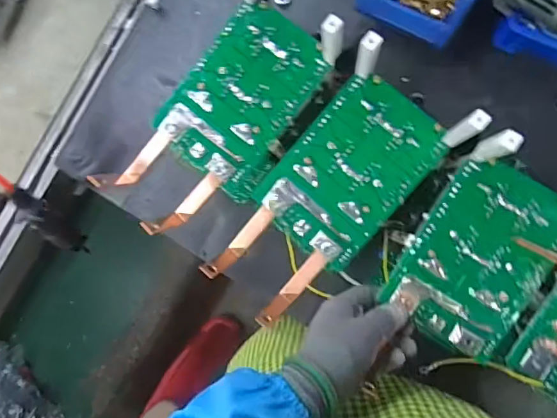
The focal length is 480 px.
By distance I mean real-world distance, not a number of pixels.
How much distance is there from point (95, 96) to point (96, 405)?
1.052m

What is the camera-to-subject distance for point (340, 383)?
390 millimetres

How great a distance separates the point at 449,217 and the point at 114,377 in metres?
1.200

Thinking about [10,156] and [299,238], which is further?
[10,156]

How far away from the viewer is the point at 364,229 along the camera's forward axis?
45.8 cm

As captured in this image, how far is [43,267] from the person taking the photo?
127.5 centimetres

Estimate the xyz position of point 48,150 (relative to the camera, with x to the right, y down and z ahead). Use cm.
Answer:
(-31.2, -7.9, 63.2)

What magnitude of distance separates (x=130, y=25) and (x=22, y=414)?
1.144m

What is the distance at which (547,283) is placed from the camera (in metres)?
0.436

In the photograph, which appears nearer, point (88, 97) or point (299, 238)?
point (299, 238)

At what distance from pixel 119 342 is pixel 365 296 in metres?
1.092

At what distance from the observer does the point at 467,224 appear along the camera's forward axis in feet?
1.469

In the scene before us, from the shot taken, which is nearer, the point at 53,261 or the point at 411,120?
the point at 411,120

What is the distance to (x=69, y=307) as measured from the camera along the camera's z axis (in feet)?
4.342

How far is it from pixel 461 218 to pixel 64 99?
51.5 centimetres

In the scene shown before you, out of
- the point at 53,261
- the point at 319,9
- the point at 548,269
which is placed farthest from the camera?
the point at 53,261

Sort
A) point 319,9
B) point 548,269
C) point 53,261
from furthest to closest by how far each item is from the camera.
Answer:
point 53,261, point 319,9, point 548,269

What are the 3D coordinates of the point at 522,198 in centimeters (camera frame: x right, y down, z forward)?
(21.9, -1.0, 44.4)

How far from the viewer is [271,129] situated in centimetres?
46.8

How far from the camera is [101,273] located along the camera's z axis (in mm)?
1303

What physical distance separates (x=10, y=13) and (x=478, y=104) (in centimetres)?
61.1

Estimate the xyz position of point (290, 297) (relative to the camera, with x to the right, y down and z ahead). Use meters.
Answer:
(0.011, 0.088, 0.475)

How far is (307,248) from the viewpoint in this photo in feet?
1.526
